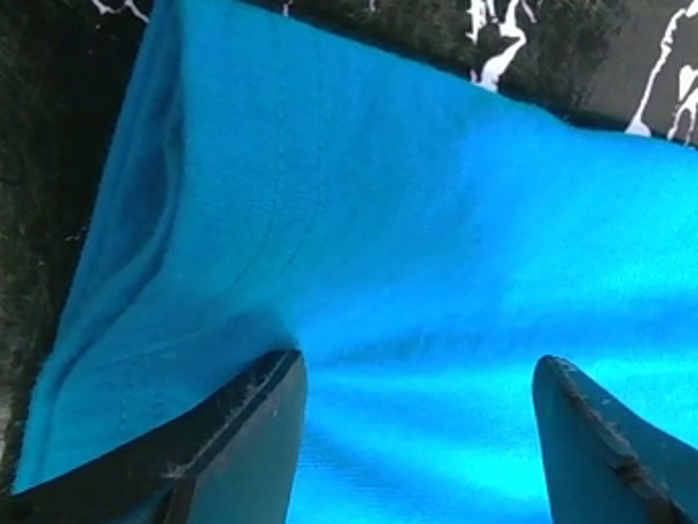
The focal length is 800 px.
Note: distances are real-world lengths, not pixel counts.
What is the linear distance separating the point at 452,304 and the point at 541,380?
0.026m

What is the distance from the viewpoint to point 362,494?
176mm

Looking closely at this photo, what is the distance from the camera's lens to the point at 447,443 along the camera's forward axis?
17.8 centimetres

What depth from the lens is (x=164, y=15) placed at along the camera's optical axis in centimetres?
11.7

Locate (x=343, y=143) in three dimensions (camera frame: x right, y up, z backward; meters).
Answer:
(-0.001, 0.019, -0.131)

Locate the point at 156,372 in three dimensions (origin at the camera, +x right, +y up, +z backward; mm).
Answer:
(-33, -19, -141)

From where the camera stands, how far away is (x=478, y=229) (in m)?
0.149

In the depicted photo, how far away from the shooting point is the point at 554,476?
0.123 m

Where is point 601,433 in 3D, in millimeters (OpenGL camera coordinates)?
(32, -22, -99)

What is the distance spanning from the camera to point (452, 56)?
13.7cm

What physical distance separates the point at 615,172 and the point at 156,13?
9.2 centimetres

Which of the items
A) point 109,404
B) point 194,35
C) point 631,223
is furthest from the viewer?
point 631,223

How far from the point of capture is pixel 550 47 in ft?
0.469

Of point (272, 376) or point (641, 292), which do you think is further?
point (641, 292)

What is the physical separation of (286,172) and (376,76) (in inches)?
0.84

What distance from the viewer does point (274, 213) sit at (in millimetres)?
131

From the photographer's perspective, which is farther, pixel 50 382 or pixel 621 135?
pixel 621 135

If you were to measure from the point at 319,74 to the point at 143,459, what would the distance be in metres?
0.064

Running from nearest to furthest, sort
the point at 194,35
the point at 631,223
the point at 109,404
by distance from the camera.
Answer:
1. the point at 194,35
2. the point at 109,404
3. the point at 631,223

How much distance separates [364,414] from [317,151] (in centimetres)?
6.2

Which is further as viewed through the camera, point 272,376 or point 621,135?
point 621,135

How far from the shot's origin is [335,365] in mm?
156

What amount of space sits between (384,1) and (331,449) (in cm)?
9.1
